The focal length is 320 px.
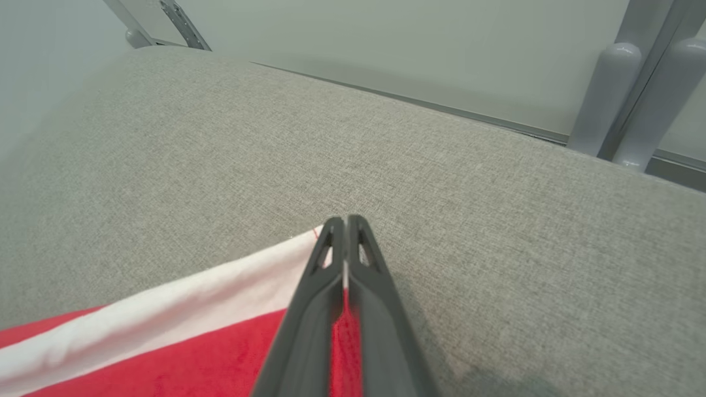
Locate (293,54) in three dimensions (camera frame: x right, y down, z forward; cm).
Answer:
(-12.4, -30.3, 67.2)

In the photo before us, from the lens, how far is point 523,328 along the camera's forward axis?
4.74 inches

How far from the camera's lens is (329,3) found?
0.503 meters

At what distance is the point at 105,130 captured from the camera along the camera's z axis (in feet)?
0.866

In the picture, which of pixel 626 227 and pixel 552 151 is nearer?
pixel 626 227

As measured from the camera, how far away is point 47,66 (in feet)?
2.149

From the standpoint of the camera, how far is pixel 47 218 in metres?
0.223

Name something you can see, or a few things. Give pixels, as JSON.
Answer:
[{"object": "red garment", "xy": [144, 384]}]

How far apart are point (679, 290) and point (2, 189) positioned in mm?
473

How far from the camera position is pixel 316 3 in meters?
0.520

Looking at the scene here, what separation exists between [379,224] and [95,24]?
923mm

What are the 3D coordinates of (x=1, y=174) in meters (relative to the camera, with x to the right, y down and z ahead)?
(-0.349, -0.024, 0.288)

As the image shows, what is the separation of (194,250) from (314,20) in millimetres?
508

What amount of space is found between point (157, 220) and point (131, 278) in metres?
0.037

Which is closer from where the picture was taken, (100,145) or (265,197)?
(265,197)

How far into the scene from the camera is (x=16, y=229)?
9.03 inches

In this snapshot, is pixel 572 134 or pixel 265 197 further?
pixel 572 134

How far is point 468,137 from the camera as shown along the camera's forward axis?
0.595ft
